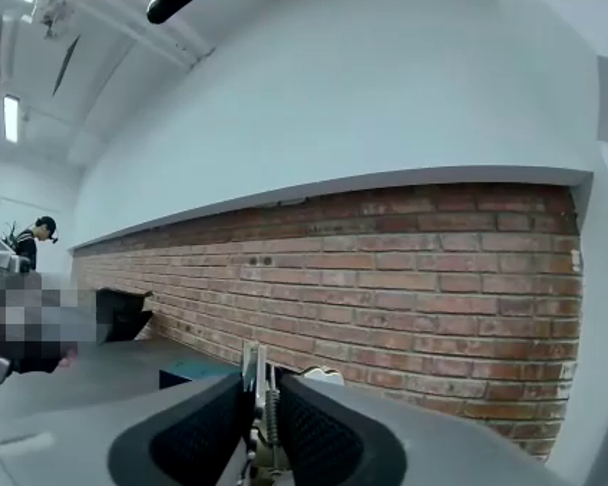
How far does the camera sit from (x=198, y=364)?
0.561m

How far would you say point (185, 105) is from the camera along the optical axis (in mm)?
1249

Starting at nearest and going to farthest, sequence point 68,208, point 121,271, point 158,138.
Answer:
point 158,138 → point 121,271 → point 68,208

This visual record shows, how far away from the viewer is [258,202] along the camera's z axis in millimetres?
840

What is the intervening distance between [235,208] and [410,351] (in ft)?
2.727

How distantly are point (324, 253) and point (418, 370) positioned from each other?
0.466 metres

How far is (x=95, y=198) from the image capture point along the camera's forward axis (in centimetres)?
198.4

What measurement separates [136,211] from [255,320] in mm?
1181

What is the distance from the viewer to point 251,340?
78.2 cm

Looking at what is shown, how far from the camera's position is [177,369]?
1.628ft

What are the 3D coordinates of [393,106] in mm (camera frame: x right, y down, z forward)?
(285, -419, 625)

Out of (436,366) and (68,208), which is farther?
(68,208)

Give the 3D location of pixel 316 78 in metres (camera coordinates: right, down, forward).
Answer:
(0.070, -0.653, 0.784)

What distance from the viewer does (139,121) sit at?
1701 mm

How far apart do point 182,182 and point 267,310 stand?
0.792 m

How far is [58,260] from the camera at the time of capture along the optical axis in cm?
246.9

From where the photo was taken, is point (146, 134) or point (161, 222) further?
point (146, 134)
